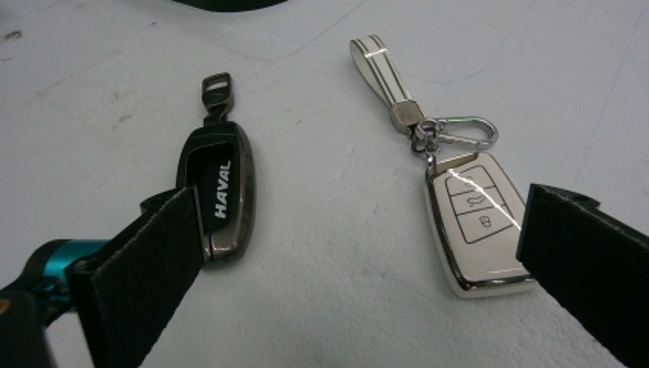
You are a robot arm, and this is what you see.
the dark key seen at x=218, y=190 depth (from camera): 6.6 inches.
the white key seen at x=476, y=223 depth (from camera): 5.5 inches.
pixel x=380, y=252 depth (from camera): 5.9 inches.
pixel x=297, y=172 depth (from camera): 7.3 inches.
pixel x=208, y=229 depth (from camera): 6.1 inches.
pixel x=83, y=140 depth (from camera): 8.8 inches.
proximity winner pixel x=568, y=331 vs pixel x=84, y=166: Pixel x=568, y=331.
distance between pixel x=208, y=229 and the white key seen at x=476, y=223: 4.7 inches.
